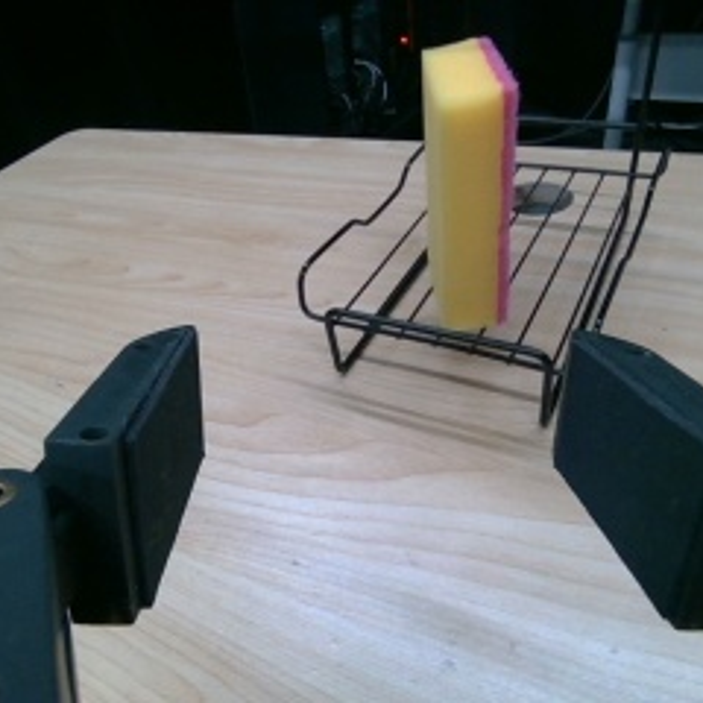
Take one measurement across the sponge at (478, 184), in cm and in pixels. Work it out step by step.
Real size ~ 3.3 cm
Edges: (429, 184), (511, 184)
Size in the image = 511 - 429 = 82 px
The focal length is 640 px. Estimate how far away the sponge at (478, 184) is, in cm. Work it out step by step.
Distance from the camera = focal length * real size / size in the image = 640 * 3.3 / 82 = 25.8 cm
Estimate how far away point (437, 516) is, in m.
0.263
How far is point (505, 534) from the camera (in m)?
0.252
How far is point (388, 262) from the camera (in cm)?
41.7
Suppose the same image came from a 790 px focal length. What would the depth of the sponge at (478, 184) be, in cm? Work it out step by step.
Distance from the camera = focal length * real size / size in the image = 790 * 3.3 / 82 = 31.8 cm
